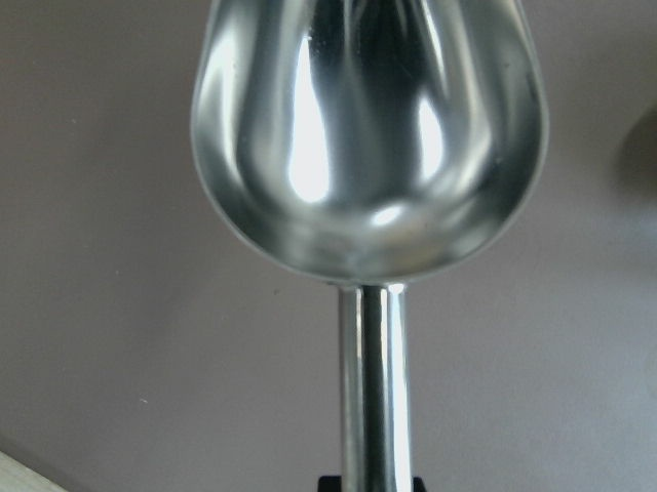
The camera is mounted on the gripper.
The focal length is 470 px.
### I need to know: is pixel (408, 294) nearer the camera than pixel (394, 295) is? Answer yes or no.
No.

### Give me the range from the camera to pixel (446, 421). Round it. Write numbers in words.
Thirty-eight centimetres.

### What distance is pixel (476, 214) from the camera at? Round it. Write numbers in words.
Fourteen centimetres.

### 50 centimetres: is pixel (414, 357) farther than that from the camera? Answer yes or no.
No.

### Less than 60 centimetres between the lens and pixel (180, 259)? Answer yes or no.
Yes.

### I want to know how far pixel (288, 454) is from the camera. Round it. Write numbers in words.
Thirty-seven centimetres.

